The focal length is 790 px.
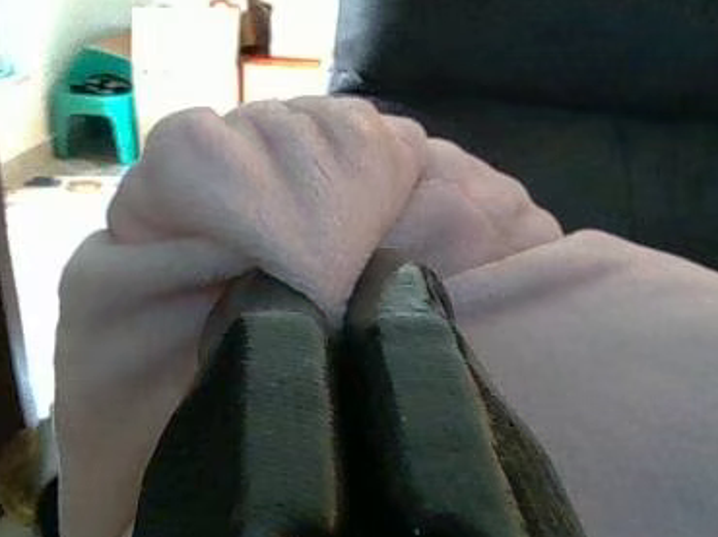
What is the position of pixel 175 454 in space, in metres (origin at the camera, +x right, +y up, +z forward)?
(-0.015, -0.015, 0.064)

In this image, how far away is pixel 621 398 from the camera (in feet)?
0.346

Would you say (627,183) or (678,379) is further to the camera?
(627,183)

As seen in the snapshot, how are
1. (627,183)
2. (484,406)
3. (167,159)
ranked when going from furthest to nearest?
1. (627,183)
2. (167,159)
3. (484,406)

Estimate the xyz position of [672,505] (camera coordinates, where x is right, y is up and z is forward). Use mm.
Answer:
(37, -28, 98)

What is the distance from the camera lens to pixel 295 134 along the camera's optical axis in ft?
0.343

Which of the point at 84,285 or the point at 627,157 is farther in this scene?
the point at 627,157

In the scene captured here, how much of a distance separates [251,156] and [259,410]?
1.84 inches

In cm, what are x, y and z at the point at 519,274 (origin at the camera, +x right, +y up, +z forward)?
(2.3, -0.1, 11.8)

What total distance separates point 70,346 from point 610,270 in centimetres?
8.1

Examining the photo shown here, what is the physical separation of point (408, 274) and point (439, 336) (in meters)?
0.017

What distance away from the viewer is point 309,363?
2.70 inches

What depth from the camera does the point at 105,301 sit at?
0.107 m

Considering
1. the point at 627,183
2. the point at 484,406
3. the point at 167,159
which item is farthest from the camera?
the point at 627,183

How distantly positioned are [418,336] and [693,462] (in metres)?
0.047

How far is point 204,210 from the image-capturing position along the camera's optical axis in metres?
0.096

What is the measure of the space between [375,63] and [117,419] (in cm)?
67.0

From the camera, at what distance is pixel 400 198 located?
11.2 centimetres

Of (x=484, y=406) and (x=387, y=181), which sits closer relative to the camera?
(x=484, y=406)

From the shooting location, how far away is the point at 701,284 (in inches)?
4.89

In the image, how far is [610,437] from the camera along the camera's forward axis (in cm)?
10.2

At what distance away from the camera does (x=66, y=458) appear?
0.385ft

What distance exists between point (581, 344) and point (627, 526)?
2.5cm
